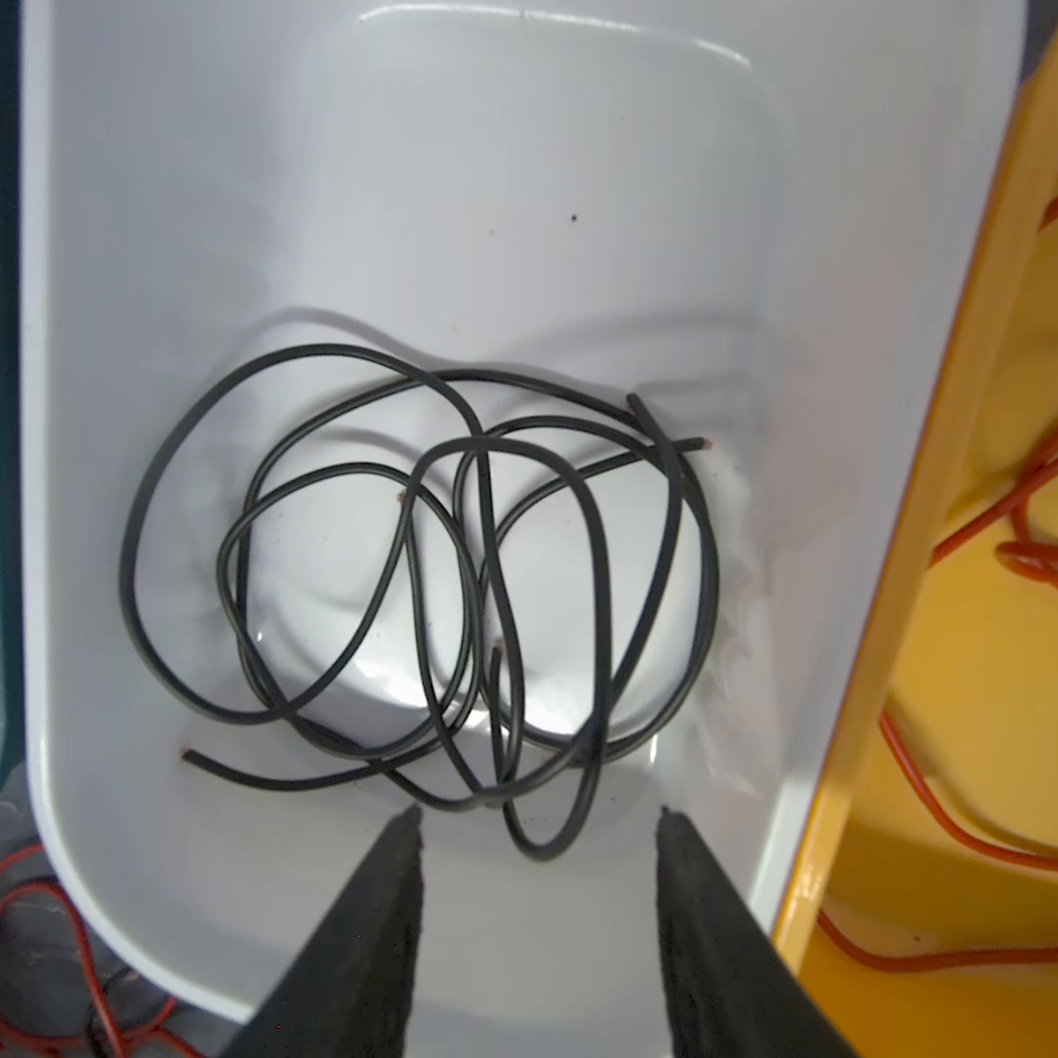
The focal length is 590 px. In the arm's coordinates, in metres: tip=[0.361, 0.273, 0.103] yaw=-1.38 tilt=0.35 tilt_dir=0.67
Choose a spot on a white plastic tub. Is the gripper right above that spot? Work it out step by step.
White plastic tub: pixel (93, 641)
Spot straight below the gripper: (576, 643)
Gap right in the picture ≈ -0.110 m
Gap up in the picture ≈ 0.013 m
Picture right, in the arm's axes = (cos(yaw), sin(yaw)) = (cos(-1.38), sin(-1.38)) = (0.190, -0.982)
Picture up, in the arm's axes = (-sin(yaw), cos(yaw)) = (0.982, 0.190)
Move = gap right · picture right + gap up · picture up = -0.110 · (0.190, -0.982) + 0.013 · (0.982, 0.190) = (-0.008, 0.110) m
Target = tip + move = (0.361, 0.273) + (-0.008, 0.110) = (0.353, 0.383) m
Distance to move = √((-0.008)² + 0.110²) = 0.110 m
Lined up (within 0.02 m)? 0.110 ≥ 0.02, so no
